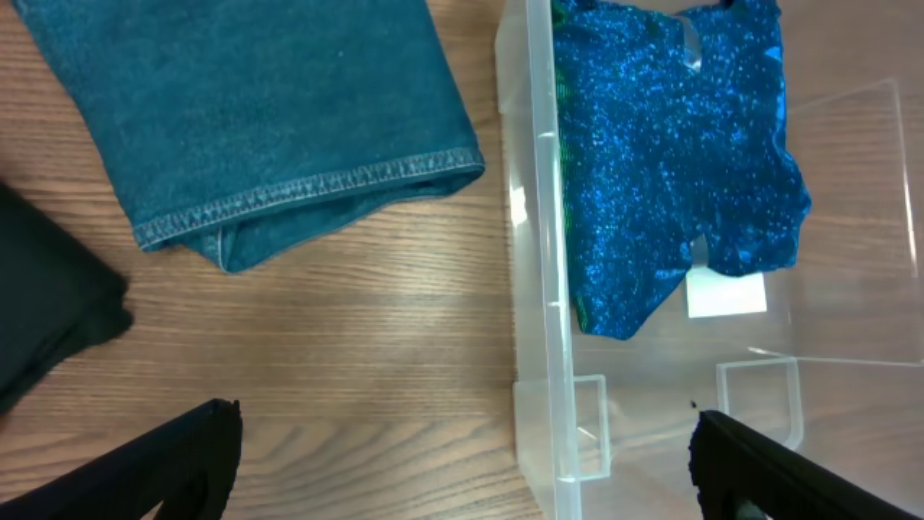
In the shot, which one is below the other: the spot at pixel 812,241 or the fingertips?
the fingertips
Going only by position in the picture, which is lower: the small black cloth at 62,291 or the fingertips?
the fingertips
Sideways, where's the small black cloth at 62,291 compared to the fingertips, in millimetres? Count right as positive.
-236
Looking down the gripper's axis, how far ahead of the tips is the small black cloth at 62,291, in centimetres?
16.6
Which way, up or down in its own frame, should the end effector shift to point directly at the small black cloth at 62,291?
down
